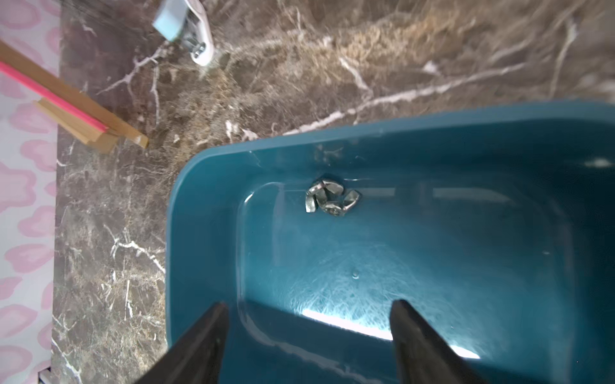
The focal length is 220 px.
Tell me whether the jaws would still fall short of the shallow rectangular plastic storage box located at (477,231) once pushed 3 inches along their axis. No
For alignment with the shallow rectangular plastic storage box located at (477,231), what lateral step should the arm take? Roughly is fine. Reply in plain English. For the shallow rectangular plastic storage box located at (477,231): 4 inches right.
